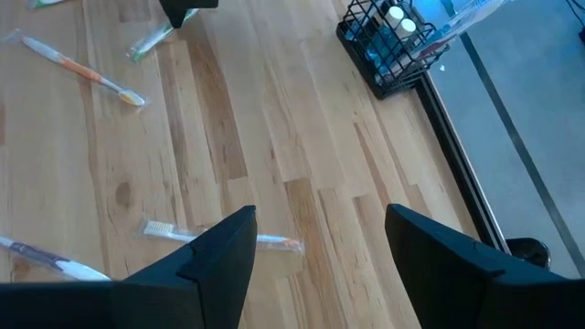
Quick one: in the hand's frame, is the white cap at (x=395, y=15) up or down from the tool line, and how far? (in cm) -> The gripper should go 10.9 centimeters up.
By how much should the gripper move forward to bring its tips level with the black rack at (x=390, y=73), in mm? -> Close to 383 millimeters.
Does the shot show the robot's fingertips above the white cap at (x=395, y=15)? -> No.
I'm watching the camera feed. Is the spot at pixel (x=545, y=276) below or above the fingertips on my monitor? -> In the photo, the spot at pixel (x=545, y=276) is below the fingertips.
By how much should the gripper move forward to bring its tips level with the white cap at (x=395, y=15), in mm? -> Close to 380 millimeters.
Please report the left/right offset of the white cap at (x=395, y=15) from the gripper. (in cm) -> Roughly 13.0 centimeters right.
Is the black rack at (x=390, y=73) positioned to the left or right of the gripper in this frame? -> That's right.
